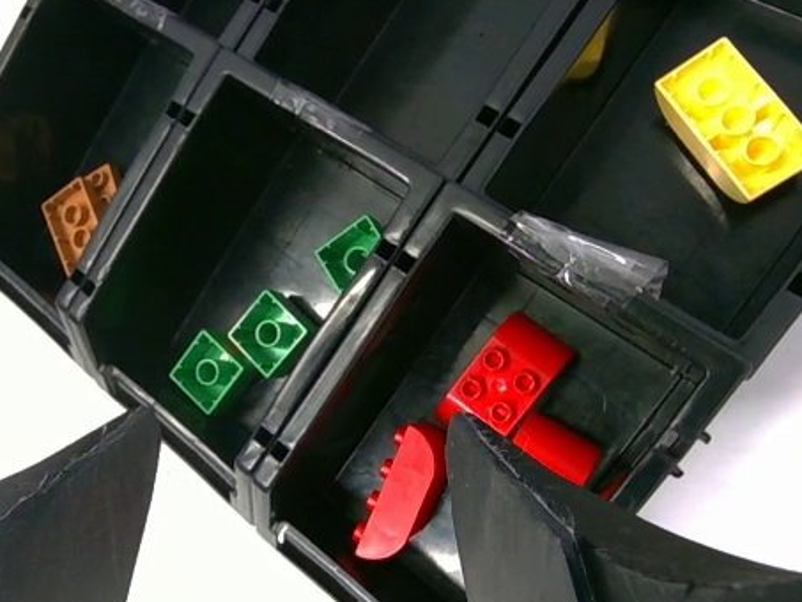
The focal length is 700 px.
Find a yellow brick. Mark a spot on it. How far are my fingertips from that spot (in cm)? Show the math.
Where the fingertips would meet: at (298, 428), depth: about 14.9 cm
Yellow brick: at (721, 107), depth: about 28.2 cm
Ahead = object depth - fingertip depth = 28.2 - 14.9 = 13.3 cm
Right of the fingertips: about 16.8 cm
Down from the fingertips: about -11.5 cm
Total distance = sqrt(ahead^2 + right^2 + down^2) = sqrt(13.3^2 + 16.8^2 + (-11.5)^2) = 24.3 cm
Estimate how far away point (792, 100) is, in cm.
29.2
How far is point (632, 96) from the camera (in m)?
0.314
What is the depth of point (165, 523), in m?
0.382
